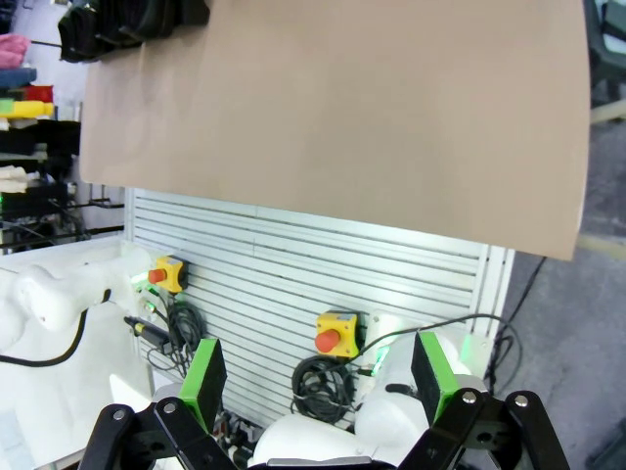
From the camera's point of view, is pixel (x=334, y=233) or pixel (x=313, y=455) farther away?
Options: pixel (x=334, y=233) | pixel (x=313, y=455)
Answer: pixel (x=334, y=233)
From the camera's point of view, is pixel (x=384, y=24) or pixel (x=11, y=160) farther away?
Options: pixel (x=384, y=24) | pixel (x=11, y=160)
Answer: pixel (x=11, y=160)
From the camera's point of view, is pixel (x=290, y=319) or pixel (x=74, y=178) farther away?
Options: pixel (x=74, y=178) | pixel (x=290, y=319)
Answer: pixel (x=74, y=178)
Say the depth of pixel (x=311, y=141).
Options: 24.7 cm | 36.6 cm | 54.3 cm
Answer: 54.3 cm
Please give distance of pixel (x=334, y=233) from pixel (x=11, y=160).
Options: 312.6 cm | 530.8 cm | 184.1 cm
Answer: 184.1 cm
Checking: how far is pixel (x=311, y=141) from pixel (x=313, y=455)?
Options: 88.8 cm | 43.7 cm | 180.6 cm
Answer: 43.7 cm
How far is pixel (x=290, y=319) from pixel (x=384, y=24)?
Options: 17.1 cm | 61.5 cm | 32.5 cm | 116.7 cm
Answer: 61.5 cm
